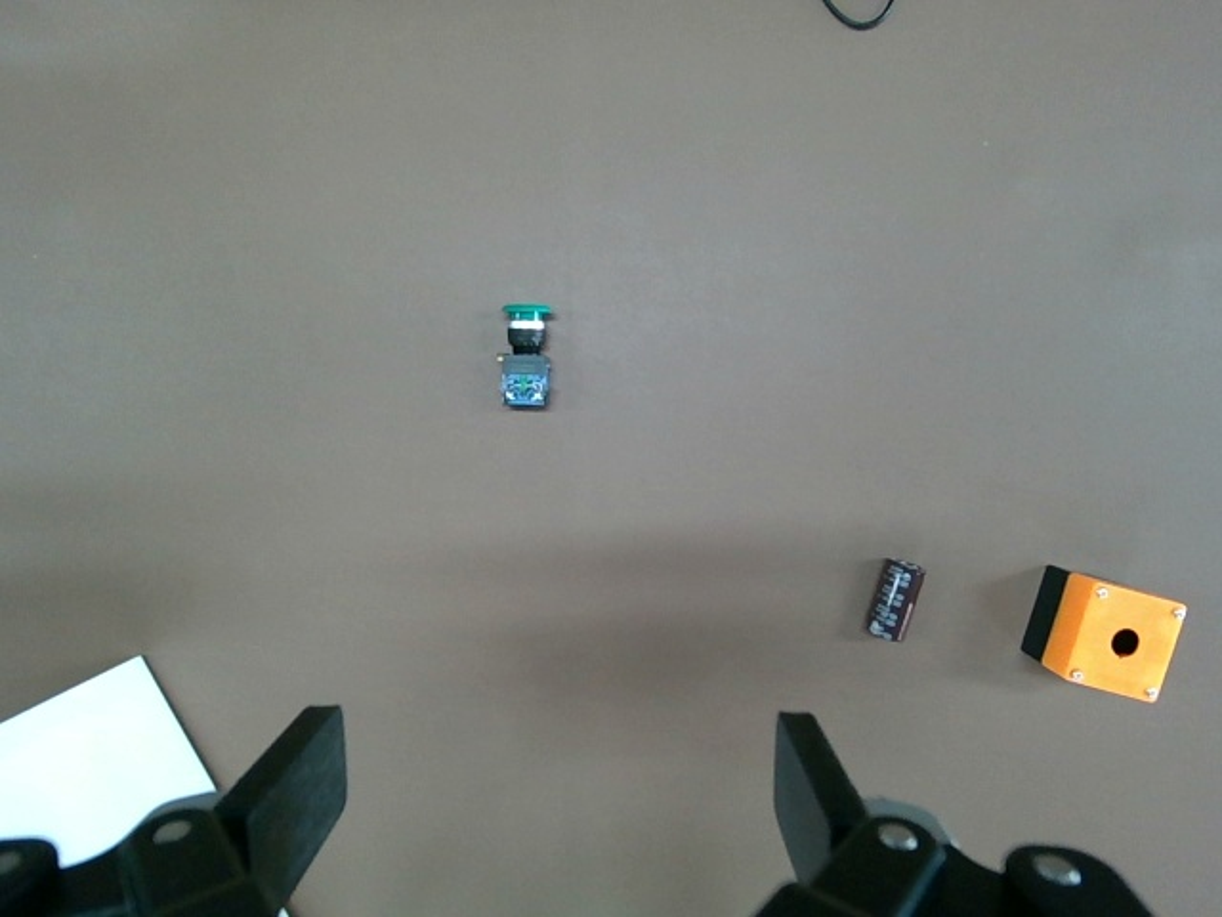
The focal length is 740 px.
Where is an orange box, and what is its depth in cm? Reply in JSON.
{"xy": [1104, 635], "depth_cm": 54.9}
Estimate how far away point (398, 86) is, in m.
0.578
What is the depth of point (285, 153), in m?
0.584
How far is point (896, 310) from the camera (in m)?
0.588
